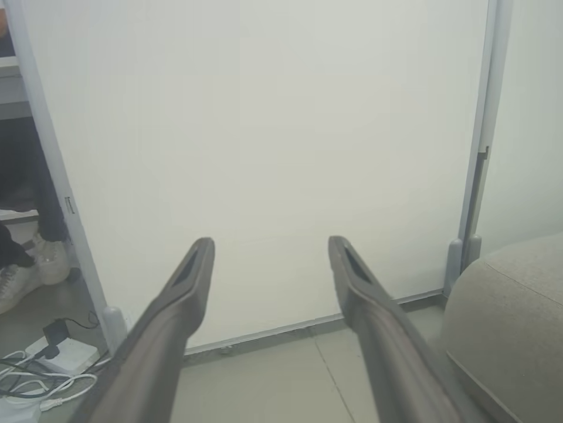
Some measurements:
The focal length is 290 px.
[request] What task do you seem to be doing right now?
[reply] No clear task is visible; my gripper is open and empty, facing a panel.
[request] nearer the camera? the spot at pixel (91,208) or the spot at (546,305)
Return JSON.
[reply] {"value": "spot at (546,305)"}
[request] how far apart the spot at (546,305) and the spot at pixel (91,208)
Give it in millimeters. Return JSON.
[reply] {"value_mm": 817}
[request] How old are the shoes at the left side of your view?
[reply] I can't tell from a photo.
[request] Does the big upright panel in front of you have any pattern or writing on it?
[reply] No, the panel looks plain white, with no pattern or writing on it.
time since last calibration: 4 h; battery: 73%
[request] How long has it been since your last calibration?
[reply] It has been 4 hours since my last calibration.
